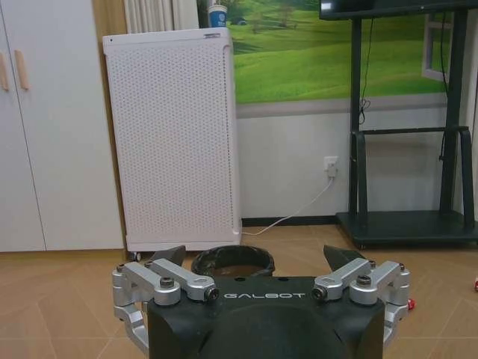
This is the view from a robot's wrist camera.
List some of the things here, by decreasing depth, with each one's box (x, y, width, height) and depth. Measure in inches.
white power plug: [324, 156, 14, 22]; 70.4 in
green landscape mural: [221, 0, 222, 103]; 66.4 in
black TV stand: [337, 10, 141, 238]; 59.5 in
blue paper cup: [208, 5, 19, 23]; 50.9 in
white air purifier: [103, 28, 138, 224]; 50.8 in
white cabinet: [0, 0, 122, 250]; 50.1 in
black round basket: [191, 245, 84, 32]; 37.5 in

